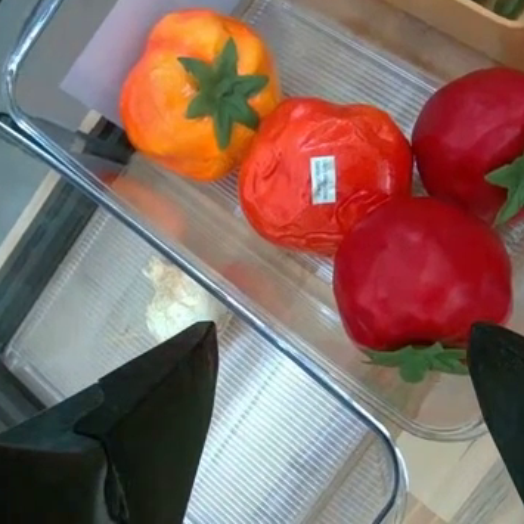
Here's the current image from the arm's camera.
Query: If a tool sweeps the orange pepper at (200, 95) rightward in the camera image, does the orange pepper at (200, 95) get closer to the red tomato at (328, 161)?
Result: yes
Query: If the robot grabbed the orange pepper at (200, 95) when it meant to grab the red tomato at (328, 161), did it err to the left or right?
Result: left
